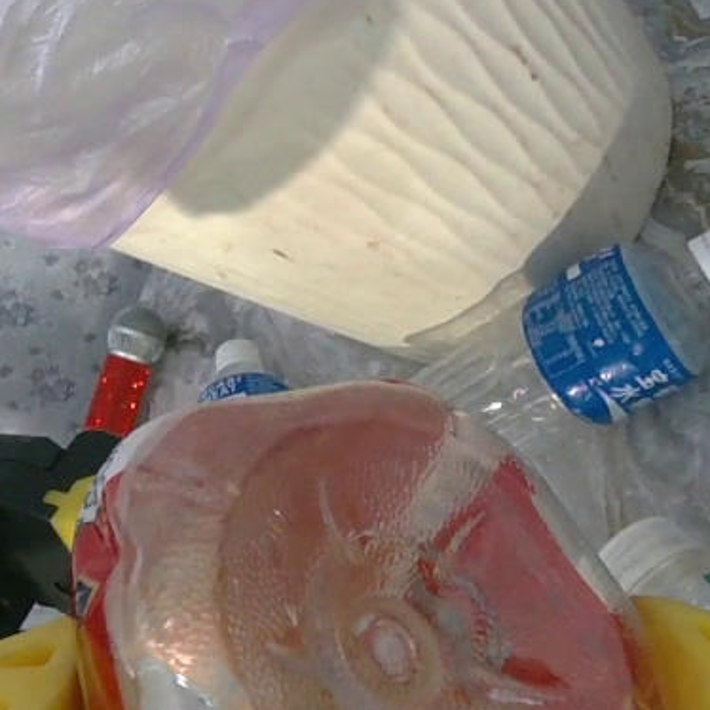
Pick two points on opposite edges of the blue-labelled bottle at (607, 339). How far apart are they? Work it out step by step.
Physical size: about 6.0 cm
Edge pixels: (561, 276), (652, 400)
Size in pixels = sqrt((652 - 561)^2 + (400 - 276)^2) = 154 px
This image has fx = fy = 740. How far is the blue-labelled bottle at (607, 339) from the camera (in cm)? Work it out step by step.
Distance = focal length * physical size / size in pixels = 740 * 6.0 / 154 = 28.8 cm
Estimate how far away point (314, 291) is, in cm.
30.9
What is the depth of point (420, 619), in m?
0.074
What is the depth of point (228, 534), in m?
0.071
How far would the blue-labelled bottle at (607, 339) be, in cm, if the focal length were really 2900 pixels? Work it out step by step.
Distance = focal length * physical size / size in pixels = 2900 * 6.0 / 154 = 113.0 cm
